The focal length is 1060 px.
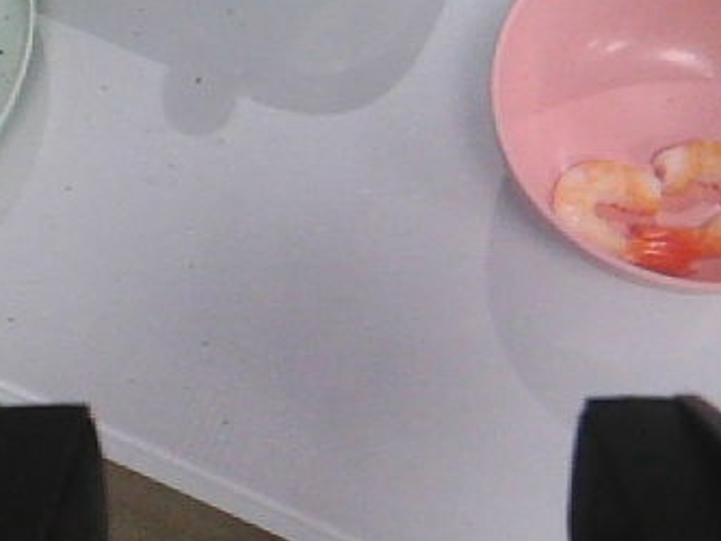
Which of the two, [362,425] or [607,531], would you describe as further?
[362,425]

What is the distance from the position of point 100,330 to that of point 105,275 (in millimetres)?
20

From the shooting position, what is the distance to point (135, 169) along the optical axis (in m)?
0.406

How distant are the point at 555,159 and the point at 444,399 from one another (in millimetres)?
97

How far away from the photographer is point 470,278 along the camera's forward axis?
397 mm

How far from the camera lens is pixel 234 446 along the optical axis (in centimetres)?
38.0

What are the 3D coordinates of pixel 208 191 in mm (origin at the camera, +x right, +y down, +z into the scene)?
(-58, -30, 405)

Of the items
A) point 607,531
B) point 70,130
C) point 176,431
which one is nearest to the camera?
point 607,531

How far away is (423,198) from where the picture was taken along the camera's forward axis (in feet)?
1.331

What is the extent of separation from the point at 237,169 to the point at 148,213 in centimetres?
3.8

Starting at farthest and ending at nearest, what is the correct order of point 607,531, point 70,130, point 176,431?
point 70,130 > point 176,431 > point 607,531

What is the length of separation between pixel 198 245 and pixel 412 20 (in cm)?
12.6

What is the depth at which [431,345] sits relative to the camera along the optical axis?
0.390 m

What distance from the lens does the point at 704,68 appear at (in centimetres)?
40.4

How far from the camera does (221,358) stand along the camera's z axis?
0.388 metres

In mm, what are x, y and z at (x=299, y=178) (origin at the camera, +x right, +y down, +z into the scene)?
(-23, -35, 407)

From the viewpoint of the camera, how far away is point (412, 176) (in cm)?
40.8

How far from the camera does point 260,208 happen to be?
40.3cm

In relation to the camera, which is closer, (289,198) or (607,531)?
(607,531)

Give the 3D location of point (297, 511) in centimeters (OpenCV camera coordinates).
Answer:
(-2.2, 8.3, 37.5)

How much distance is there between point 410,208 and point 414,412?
0.076m

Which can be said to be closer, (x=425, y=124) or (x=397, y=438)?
(x=397, y=438)

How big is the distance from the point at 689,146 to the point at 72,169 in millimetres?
232
